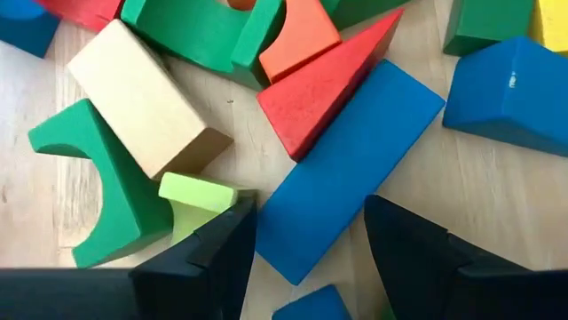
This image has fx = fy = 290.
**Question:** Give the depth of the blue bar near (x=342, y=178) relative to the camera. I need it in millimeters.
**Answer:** About 109 mm.

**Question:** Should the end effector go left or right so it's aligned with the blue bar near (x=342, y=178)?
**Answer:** Right.

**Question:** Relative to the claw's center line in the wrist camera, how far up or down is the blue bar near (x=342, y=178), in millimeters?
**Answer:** Up: 13 mm.

